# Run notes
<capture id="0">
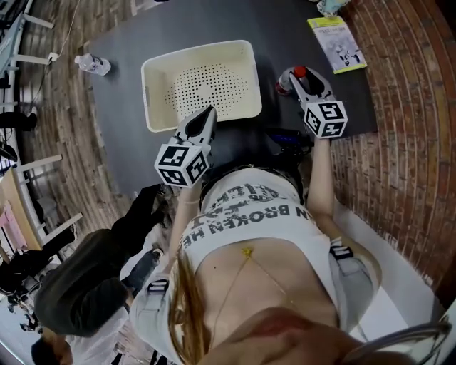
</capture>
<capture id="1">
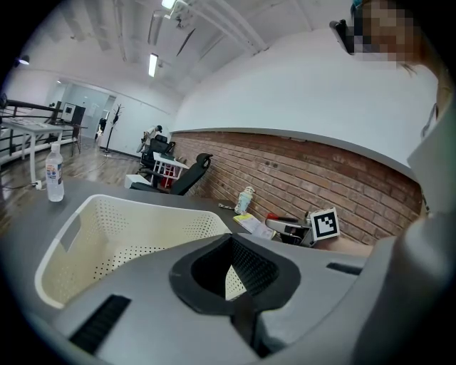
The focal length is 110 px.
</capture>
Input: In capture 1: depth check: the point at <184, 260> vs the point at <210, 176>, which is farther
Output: point at <210, 176>
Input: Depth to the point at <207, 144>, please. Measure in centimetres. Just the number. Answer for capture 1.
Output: 155.7
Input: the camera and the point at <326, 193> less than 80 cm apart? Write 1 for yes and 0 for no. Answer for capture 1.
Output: 1
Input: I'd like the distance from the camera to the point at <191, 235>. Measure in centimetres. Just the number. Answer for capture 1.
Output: 33.2
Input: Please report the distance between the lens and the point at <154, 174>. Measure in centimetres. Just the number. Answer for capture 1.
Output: 120.6
